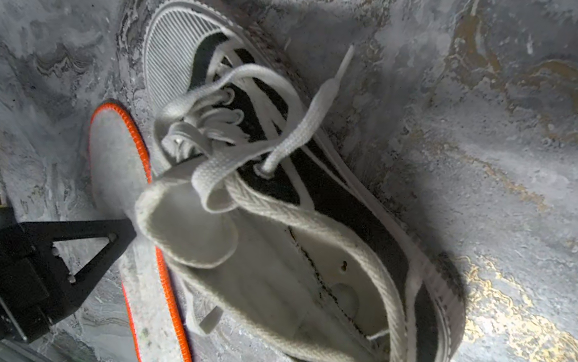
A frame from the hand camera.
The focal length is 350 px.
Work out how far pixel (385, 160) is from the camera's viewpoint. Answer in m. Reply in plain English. That's 0.190 m.
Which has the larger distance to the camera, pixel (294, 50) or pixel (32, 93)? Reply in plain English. Pixel (32, 93) lies farther out.
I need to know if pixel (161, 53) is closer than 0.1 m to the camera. no
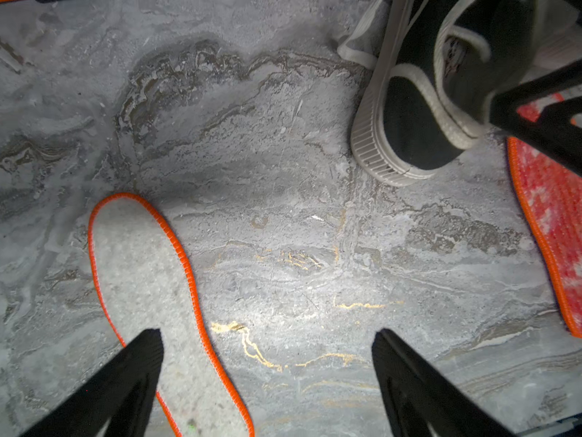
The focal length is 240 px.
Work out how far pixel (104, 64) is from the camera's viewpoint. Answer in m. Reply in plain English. That's 0.179 m.
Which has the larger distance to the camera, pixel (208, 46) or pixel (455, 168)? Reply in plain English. Pixel (455, 168) lies farther out.
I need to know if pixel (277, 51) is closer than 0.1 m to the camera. no
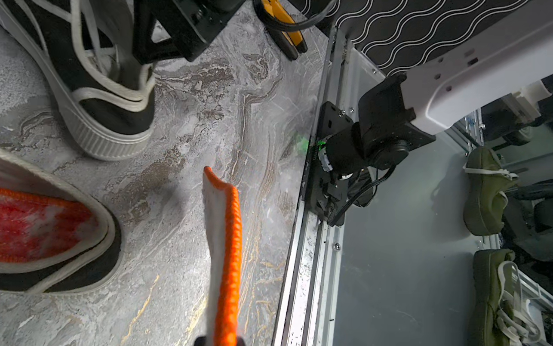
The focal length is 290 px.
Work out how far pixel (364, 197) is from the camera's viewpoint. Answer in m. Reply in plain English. That's 0.473 m.
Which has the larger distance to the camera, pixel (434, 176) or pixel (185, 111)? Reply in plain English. Pixel (434, 176) lies farther out.
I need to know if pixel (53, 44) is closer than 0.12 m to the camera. no
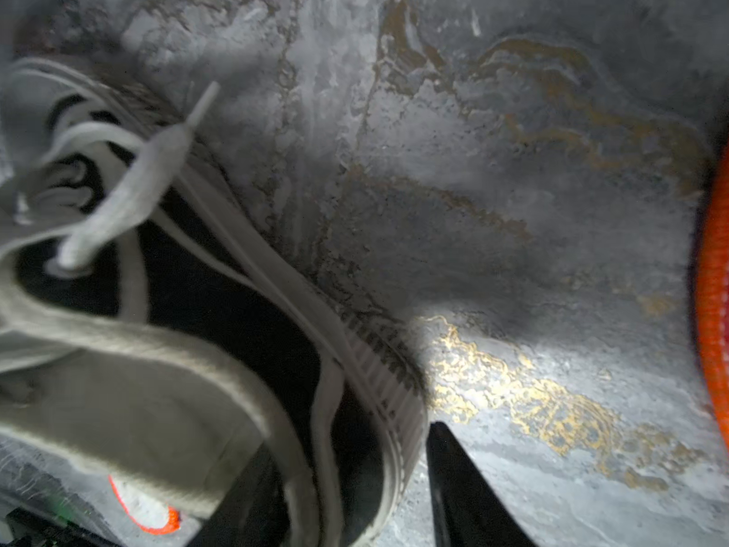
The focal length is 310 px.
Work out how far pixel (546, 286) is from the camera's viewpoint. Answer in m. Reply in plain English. That's 0.114 m.
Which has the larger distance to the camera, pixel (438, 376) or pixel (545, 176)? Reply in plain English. Pixel (438, 376) lies farther out.
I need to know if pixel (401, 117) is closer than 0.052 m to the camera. no
